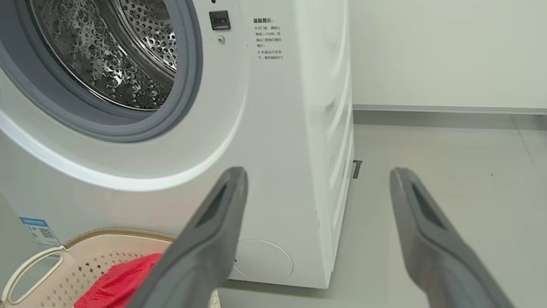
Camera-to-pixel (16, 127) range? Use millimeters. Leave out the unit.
611

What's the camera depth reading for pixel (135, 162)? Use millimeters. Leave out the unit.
584

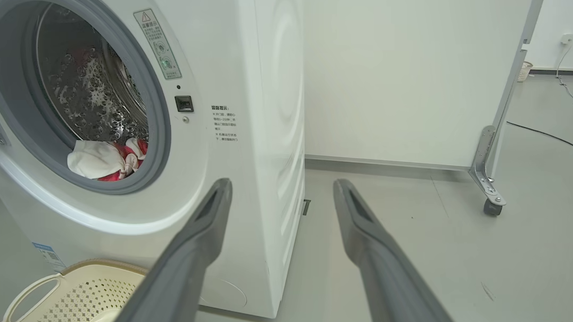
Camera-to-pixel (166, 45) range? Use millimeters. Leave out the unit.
308

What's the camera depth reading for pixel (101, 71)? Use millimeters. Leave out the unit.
564

